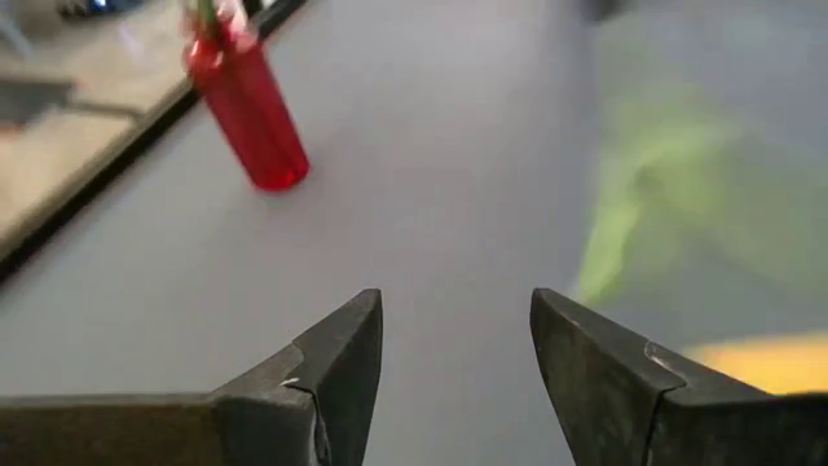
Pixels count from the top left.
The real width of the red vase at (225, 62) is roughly 1.9 in.
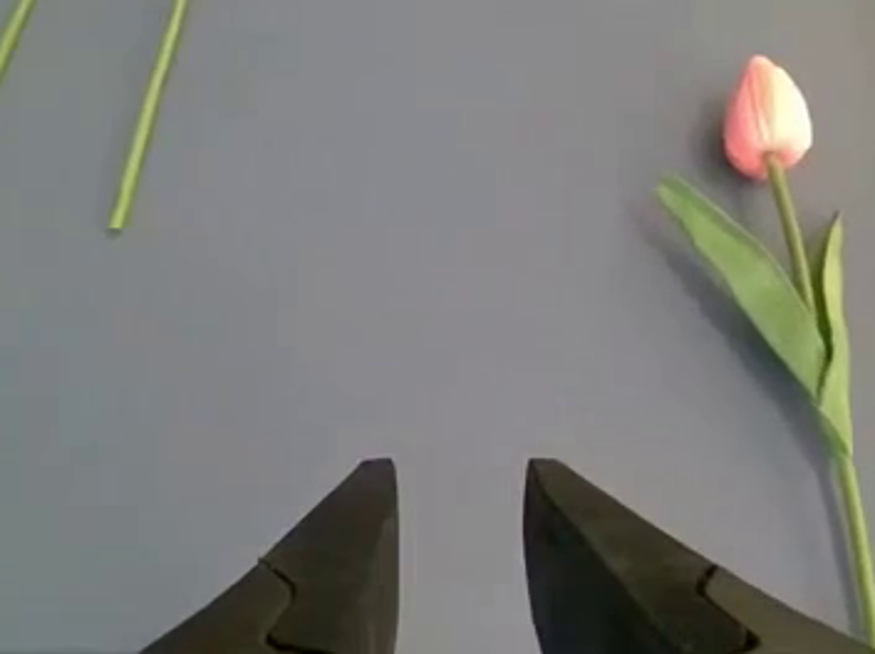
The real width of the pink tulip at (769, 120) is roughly 1.3 in.
